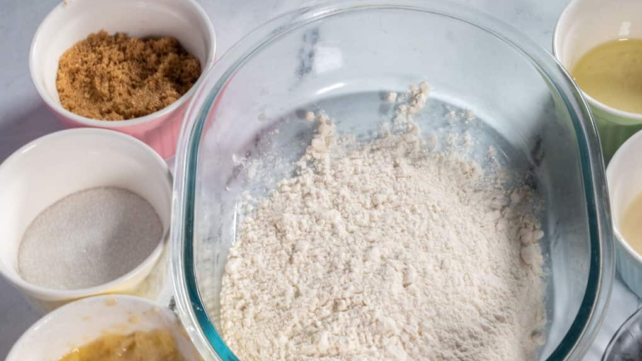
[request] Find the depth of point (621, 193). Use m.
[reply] about 0.656 m
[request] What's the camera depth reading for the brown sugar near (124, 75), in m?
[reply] about 0.699 m
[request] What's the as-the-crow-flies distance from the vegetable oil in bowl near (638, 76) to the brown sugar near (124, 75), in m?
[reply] about 0.282 m
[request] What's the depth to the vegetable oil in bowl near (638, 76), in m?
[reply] about 0.712 m
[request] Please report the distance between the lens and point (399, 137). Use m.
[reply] about 0.697 m
